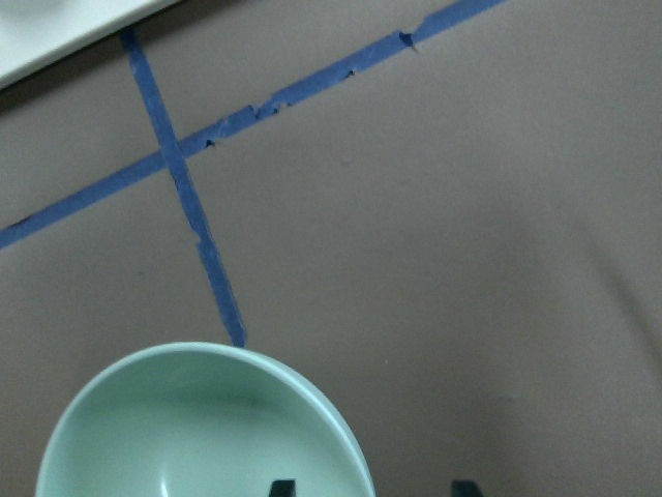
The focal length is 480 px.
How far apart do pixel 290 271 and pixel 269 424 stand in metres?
0.069

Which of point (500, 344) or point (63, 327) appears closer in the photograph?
point (500, 344)

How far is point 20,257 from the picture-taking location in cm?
25.5

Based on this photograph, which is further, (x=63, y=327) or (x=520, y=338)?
(x=63, y=327)

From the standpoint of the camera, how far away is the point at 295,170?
22.7 centimetres

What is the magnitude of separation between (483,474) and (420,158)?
139mm

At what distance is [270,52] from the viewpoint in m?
0.233

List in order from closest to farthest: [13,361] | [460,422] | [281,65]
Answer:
[460,422] < [281,65] < [13,361]

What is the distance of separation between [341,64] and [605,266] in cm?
14.6

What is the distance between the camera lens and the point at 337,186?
0.223 metres

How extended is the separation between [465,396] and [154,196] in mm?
176

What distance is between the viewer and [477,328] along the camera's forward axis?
207 mm

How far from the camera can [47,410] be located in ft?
0.810

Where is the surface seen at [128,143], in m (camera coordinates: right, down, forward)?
(-0.105, -0.053, 0.246)

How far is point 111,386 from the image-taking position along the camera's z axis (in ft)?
0.616

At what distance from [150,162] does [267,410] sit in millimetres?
135

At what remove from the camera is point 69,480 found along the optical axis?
19.2 centimetres

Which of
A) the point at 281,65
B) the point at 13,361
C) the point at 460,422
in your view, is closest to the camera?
the point at 460,422

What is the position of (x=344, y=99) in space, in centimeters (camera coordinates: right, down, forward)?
(0.6, -6.9, 22.4)

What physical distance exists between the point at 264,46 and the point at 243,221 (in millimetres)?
86

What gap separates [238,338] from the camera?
0.750 ft

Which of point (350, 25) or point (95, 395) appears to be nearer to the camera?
point (95, 395)

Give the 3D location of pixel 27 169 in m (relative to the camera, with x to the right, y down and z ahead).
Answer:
(-0.165, -0.042, 0.257)
